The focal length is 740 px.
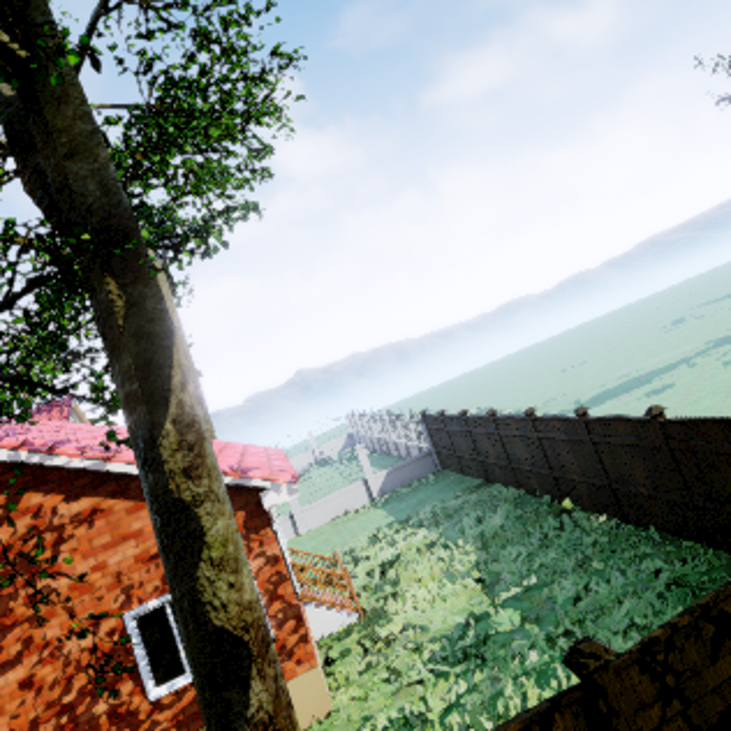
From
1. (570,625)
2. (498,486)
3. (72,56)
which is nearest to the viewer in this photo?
(72,56)

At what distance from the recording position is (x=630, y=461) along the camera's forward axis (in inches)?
578

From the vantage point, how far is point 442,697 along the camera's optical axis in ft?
40.4

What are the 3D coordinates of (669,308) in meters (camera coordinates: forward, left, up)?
(67.02, -29.12, 5.35)

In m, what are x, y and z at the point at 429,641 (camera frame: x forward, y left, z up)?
(14.93, -1.36, -4.94)

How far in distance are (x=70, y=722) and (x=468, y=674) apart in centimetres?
614

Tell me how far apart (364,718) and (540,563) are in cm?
479

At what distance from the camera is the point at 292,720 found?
29.8ft

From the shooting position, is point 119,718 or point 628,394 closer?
point 119,718

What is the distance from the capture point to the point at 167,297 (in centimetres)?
3642

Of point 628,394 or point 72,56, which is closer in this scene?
point 72,56

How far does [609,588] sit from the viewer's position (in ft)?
43.5

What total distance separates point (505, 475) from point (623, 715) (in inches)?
715

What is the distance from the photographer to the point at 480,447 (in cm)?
2544

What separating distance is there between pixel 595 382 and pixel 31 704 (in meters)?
31.6

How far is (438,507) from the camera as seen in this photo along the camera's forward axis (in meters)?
25.1

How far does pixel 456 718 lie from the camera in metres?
11.4

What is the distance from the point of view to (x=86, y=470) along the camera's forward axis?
13635 millimetres

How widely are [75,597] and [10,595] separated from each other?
926mm

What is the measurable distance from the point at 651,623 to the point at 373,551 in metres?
12.8

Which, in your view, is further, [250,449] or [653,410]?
[250,449]

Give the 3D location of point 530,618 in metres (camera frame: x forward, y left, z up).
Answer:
(13.50, -2.98, -4.22)

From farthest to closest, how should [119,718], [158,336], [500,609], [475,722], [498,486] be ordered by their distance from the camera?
[498,486], [500,609], [119,718], [475,722], [158,336]
